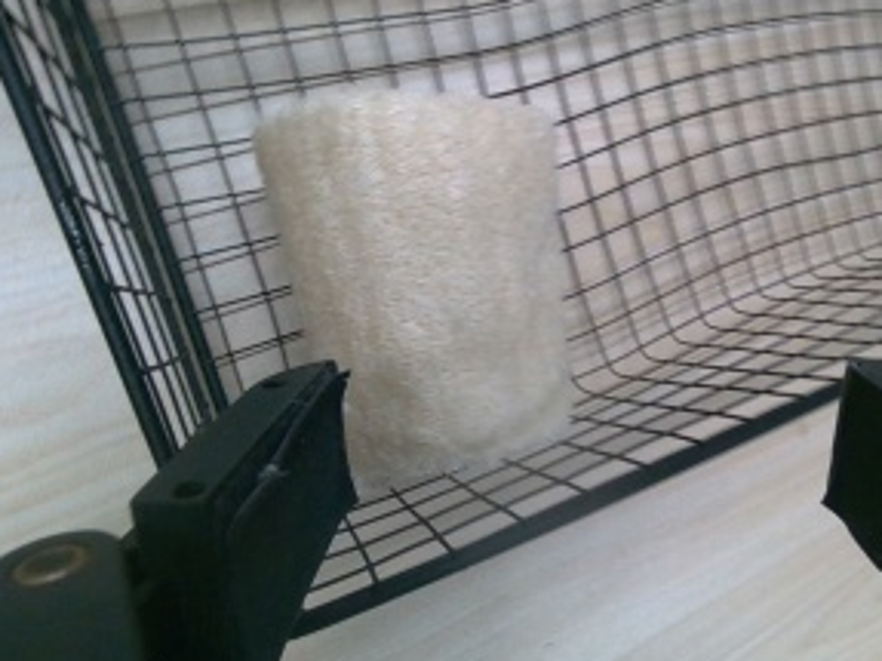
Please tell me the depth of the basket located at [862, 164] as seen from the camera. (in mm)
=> 258
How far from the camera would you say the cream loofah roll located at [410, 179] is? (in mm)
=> 126
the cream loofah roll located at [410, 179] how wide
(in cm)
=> 5.6
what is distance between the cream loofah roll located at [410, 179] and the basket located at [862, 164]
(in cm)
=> 20.6
